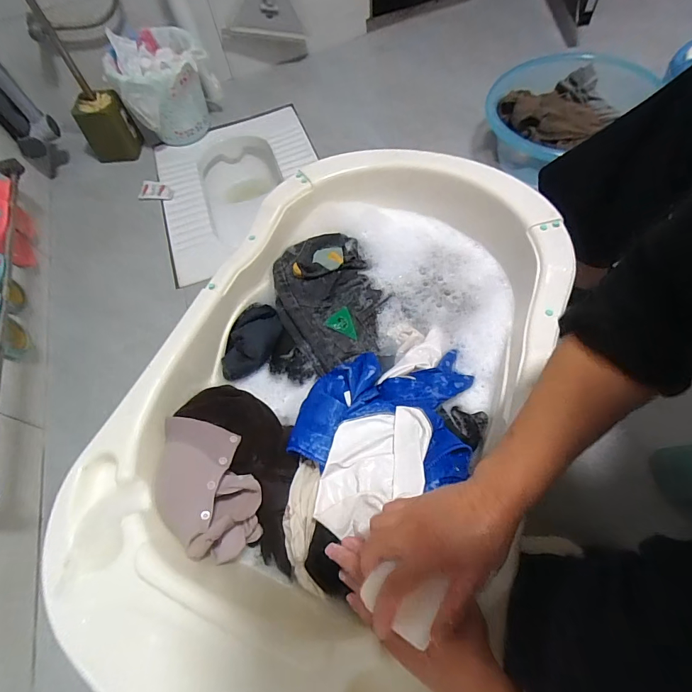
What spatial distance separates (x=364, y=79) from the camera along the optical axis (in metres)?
1.200

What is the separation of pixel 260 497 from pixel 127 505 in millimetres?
156

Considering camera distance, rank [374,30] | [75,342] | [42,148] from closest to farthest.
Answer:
[75,342], [42,148], [374,30]

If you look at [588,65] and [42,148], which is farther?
[42,148]

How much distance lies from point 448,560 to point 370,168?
0.638 metres

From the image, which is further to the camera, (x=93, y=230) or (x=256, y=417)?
(x=93, y=230)

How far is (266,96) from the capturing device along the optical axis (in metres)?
1.310

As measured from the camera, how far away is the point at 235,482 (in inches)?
19.52

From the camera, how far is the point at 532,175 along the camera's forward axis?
2.973 feet

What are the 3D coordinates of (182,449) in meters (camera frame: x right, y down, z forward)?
(-0.213, 0.135, 0.513)

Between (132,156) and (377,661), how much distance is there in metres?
1.357

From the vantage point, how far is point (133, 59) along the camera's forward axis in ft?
3.444

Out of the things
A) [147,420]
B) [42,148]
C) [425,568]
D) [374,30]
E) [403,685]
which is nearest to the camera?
[425,568]

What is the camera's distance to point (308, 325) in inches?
25.78

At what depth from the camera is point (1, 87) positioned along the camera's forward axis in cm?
95.0

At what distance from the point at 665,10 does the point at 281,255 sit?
129.2cm

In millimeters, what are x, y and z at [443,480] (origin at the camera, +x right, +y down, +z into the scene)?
(111, 154, 451)

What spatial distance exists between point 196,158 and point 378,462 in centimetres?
113.9

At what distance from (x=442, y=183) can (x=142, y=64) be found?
0.928 m

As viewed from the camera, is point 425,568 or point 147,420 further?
point 147,420

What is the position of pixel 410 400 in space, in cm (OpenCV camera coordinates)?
(9.1, 7.7, 55.4)

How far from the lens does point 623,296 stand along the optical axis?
297 millimetres

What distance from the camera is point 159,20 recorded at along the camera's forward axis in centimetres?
120.2
